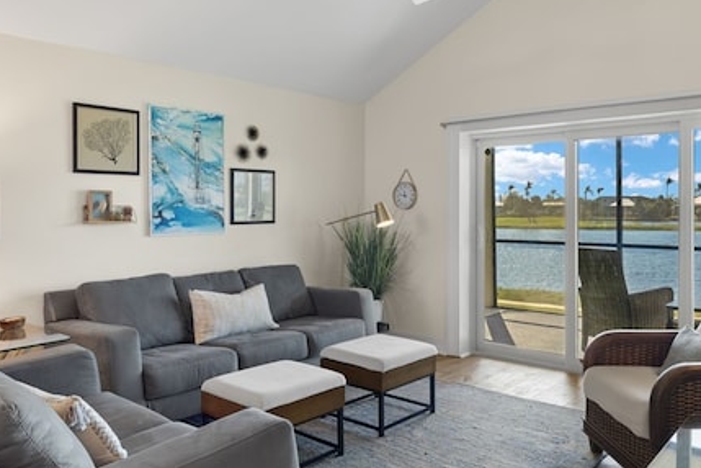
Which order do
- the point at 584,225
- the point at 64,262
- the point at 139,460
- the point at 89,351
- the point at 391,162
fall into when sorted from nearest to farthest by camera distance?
the point at 139,460
the point at 89,351
the point at 64,262
the point at 584,225
the point at 391,162

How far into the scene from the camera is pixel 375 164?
18.5 ft

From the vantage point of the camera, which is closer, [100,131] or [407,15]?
[100,131]

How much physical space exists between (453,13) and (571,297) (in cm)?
254

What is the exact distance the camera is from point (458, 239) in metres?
5.00

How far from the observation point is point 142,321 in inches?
147

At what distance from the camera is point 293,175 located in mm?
5082

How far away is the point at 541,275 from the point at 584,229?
53 centimetres

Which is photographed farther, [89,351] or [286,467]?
[89,351]

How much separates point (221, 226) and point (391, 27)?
2138 mm

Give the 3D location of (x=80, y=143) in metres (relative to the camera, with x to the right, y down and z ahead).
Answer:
(-1.74, -0.59, 3.71)

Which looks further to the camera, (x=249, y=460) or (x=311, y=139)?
(x=311, y=139)

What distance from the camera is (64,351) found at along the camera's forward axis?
272 cm

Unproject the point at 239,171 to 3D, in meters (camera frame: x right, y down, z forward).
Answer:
(-0.90, -0.52, 4.63)

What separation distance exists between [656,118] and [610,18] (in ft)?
2.65

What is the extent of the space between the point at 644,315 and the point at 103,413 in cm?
365

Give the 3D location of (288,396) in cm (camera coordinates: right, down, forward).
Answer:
(-29, 77, 275)

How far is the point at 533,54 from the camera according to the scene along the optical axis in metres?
4.44

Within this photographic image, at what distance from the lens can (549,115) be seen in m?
4.40

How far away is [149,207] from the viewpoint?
408cm

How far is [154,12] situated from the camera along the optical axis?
3.60 m

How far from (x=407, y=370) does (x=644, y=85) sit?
2.60 m

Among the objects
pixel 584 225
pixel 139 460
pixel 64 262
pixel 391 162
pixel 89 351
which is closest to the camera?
pixel 139 460
